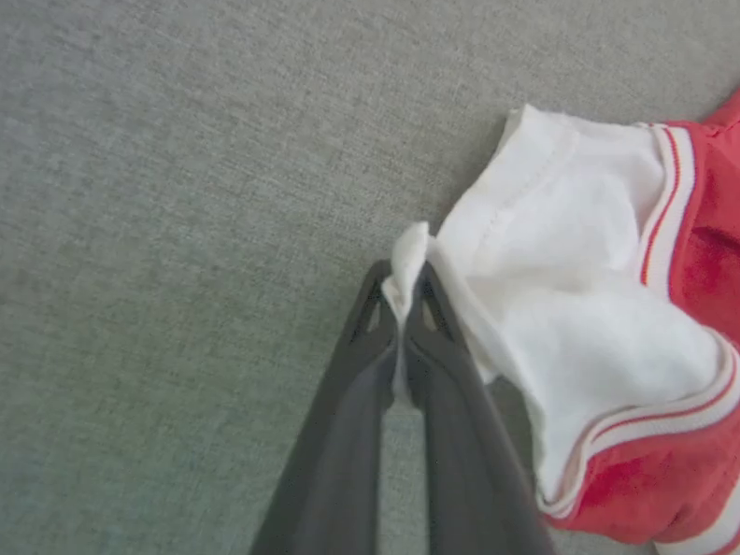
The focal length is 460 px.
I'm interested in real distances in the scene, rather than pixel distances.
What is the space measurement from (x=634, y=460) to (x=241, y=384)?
4.53 inches

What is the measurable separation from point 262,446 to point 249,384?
1.5 centimetres

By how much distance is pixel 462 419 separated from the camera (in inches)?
2.69

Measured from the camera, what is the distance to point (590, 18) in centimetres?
15.8

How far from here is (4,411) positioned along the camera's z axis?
96 millimetres

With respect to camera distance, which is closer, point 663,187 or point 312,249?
point 312,249

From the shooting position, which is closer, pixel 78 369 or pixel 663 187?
pixel 78 369

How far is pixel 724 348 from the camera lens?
11.8cm

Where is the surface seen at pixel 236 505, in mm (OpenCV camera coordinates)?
(-31, 53, 110)

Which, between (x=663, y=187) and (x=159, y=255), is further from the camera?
(x=663, y=187)

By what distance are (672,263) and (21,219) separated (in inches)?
7.20

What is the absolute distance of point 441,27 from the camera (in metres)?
0.135

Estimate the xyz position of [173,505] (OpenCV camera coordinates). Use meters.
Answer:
(-0.044, 0.051, 0.106)

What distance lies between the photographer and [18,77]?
97mm

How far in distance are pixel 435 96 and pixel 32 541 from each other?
0.478ft

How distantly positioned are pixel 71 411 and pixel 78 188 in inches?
1.91

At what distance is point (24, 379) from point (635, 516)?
0.533 feet

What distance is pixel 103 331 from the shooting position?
0.102m

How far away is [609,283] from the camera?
0.108m

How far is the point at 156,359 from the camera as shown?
0.345ft

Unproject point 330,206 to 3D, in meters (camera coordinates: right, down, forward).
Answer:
(-0.010, -0.019, 0.120)
